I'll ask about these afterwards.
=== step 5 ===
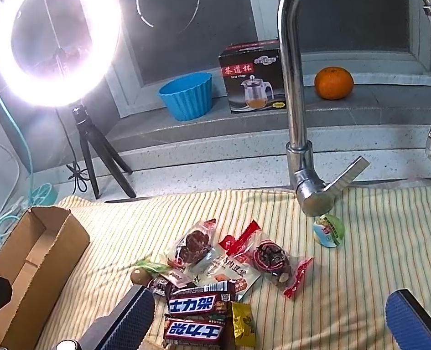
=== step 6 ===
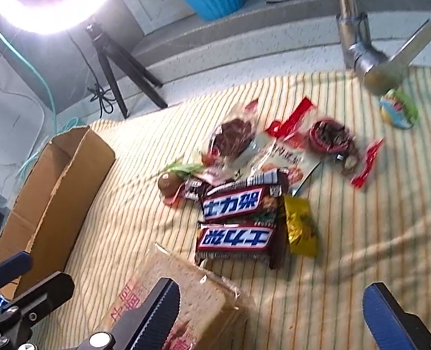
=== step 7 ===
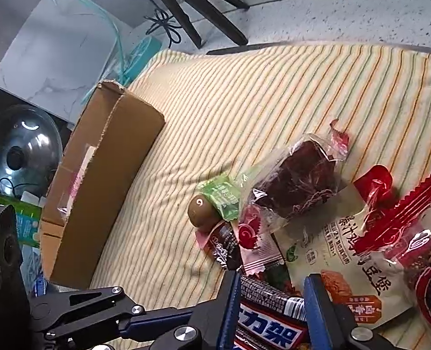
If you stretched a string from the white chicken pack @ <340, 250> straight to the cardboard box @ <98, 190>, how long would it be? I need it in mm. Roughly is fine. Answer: ~258 mm
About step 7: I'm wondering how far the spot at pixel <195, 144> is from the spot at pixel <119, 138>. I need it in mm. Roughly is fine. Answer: ~89 mm
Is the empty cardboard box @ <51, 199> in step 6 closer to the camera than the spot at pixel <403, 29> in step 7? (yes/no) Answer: No
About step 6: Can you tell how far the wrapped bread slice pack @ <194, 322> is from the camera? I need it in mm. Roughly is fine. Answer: ~168 mm
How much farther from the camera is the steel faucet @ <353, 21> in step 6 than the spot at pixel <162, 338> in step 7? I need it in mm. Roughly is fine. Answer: 165 mm
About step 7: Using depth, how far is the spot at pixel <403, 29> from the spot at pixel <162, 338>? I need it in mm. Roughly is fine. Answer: ~287 mm
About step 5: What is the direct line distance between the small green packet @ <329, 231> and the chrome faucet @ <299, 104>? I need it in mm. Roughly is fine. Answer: ~153 mm
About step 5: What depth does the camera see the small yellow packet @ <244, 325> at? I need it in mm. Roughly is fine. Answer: ~239 mm
